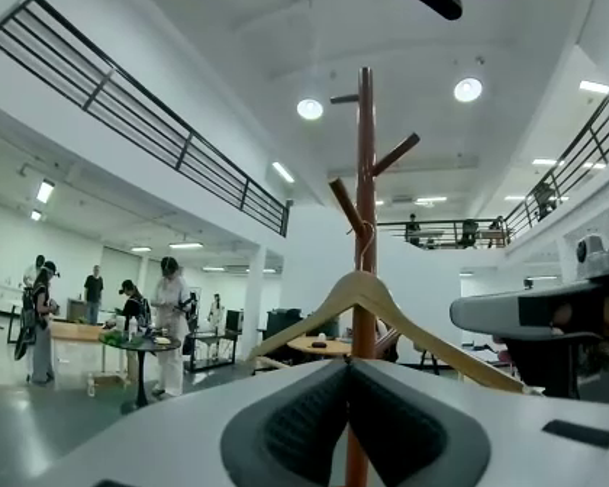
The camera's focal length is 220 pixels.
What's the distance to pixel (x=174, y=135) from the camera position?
3220 mm

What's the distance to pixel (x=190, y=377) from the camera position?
3118 mm

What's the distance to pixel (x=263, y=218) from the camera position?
5479 mm

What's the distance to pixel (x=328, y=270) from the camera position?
4874 mm

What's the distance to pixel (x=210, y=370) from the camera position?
3588 mm

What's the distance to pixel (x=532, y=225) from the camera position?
3869 mm

